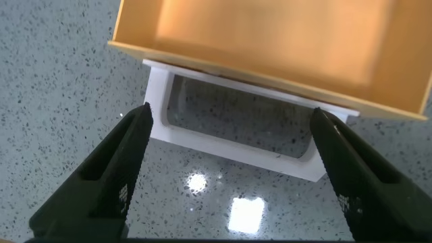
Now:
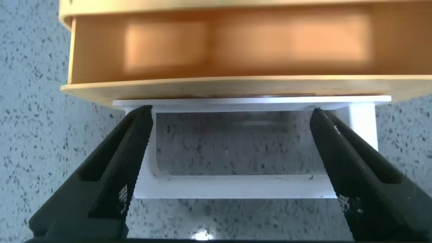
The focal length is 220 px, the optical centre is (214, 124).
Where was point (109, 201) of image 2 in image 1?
on the gripper
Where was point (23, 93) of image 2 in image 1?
out of view
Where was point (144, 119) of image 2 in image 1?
on the gripper
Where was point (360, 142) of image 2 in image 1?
on the gripper
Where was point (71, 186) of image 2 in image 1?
on the gripper
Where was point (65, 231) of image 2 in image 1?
on the gripper
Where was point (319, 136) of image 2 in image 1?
on the gripper
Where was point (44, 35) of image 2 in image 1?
out of view
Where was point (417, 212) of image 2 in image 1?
on the gripper
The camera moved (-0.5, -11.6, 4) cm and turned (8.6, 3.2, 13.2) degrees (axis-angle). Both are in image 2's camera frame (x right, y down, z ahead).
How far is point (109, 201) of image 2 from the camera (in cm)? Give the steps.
In image 1: it moves with the camera, so can't triangulate
Depth by eye ≈ 7.7 cm
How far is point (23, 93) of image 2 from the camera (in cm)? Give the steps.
In image 1: out of view, so can't triangulate
Depth by eye ≈ 17.8 cm
